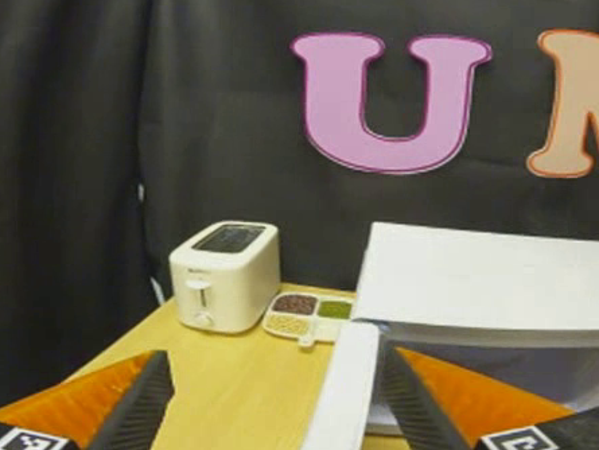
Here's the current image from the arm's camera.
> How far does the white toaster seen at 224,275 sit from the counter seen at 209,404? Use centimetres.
20.6 cm
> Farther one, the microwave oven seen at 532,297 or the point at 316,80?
the point at 316,80
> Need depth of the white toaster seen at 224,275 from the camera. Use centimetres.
59.5 cm
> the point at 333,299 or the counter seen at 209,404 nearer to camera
the counter seen at 209,404
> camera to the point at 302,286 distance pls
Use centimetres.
83.4 cm
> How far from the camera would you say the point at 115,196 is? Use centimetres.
77.6 cm
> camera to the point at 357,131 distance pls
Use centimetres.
69.8 cm
